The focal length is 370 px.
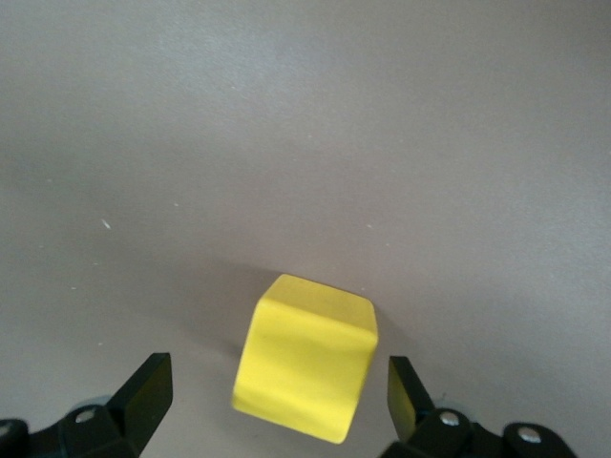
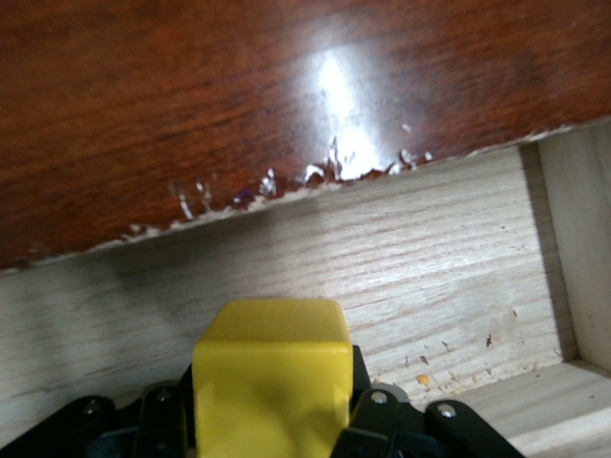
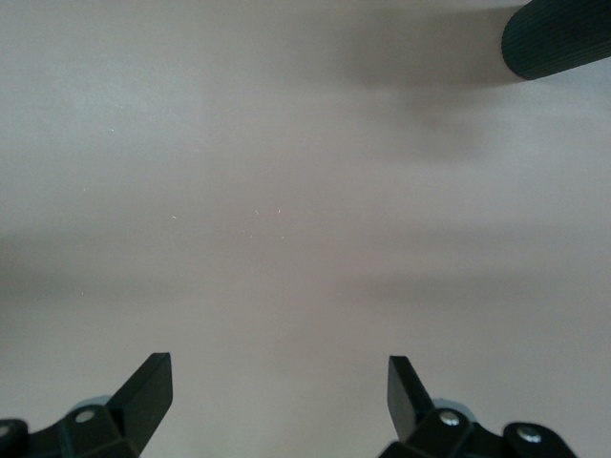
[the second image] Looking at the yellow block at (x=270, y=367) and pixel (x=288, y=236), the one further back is pixel (x=288, y=236).
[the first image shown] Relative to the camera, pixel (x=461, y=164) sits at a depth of 0.173 m.
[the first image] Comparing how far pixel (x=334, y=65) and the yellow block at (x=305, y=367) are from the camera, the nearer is the yellow block at (x=305, y=367).
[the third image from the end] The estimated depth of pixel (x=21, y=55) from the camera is 0.192 m.
